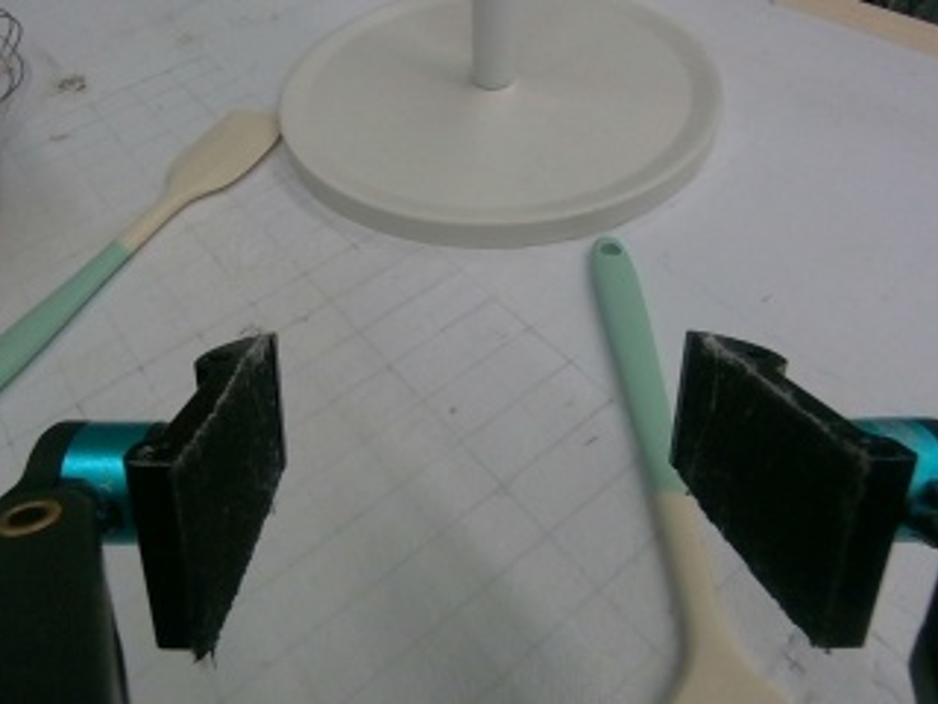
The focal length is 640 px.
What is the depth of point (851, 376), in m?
0.199
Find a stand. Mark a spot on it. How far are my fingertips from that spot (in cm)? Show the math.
Where the fingertips would meet: pixel (464, 398), depth ≈ 11.2 cm
Stand: pixel (496, 118), depth ≈ 28.4 cm
Ahead = object depth - fingertip depth = 28.4 - 11.2 = 17.2 cm
Right of the fingertips ≈ 2.8 cm
Down from the fingertips ≈ -11.2 cm
Total distance = √(ahead² + right² + down²) = √(17.2² + 2.8² + (-11.2)²) = 20.7 cm
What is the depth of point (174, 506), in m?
0.067
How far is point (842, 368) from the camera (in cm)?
20.1
